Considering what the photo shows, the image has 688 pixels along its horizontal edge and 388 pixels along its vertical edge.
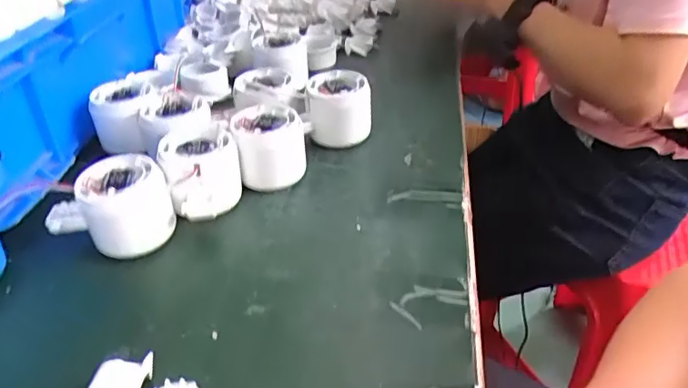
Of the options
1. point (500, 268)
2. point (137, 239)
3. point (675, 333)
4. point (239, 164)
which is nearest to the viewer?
point (675, 333)

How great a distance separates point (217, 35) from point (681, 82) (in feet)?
1.708

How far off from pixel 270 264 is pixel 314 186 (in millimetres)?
92

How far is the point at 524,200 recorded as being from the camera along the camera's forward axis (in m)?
0.739

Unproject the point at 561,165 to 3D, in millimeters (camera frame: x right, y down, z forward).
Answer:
(278, -37, 710)

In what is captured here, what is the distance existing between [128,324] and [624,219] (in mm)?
635

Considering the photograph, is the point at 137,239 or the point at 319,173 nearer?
the point at 137,239

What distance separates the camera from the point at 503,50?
2.070ft

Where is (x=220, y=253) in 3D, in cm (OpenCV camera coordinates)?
(-8.7, 4.2, 39.2)

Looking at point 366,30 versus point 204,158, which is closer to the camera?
point 204,158

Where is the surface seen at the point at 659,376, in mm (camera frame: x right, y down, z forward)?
(144, 83, 253)

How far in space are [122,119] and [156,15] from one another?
192mm

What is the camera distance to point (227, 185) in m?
0.419

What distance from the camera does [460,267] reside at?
1.193 feet

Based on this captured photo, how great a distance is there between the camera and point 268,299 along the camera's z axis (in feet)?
1.150

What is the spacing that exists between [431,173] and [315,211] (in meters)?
0.102

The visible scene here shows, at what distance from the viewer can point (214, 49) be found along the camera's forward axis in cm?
60.9

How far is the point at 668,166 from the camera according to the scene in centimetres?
69.2

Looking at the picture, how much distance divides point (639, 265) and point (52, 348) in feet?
2.438

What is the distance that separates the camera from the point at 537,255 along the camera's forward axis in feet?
2.545

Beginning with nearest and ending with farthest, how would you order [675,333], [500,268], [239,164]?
[675,333] → [239,164] → [500,268]

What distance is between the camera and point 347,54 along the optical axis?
0.661 m
